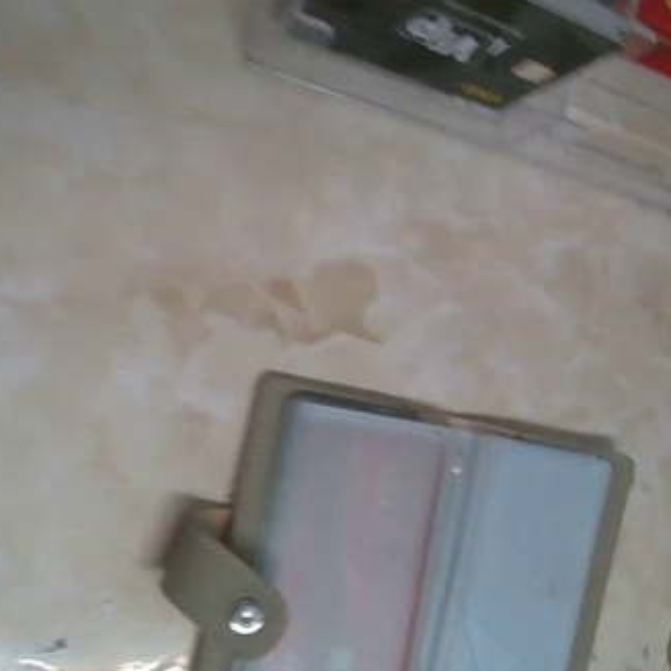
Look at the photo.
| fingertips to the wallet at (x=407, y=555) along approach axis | 0.133 m |
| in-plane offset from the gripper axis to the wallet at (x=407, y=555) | right: 0.044 m, down: 0.114 m |
